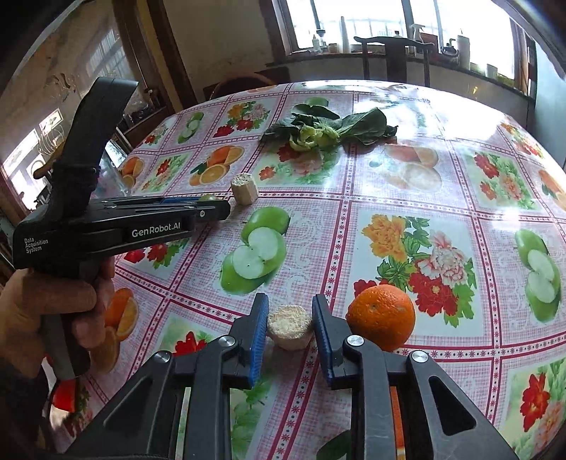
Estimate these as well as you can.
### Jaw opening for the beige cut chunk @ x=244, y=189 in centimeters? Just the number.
2.3

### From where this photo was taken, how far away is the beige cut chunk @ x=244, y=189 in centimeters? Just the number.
19.1

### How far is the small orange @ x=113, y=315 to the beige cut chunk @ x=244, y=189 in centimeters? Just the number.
18.4

